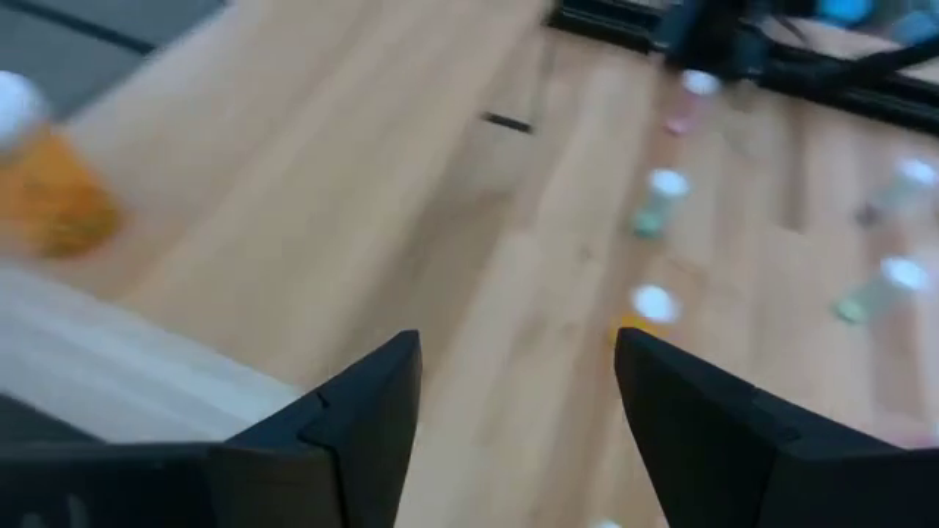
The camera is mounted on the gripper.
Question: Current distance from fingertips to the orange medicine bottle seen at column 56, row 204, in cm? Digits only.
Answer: 20.7

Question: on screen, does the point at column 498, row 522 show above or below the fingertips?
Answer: below

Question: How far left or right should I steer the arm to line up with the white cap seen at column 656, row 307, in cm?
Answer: 11.1 to the right

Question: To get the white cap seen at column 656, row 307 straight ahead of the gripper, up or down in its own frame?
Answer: down

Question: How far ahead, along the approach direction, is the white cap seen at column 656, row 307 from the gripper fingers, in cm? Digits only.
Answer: 19.3

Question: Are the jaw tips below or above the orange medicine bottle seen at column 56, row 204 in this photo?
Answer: below

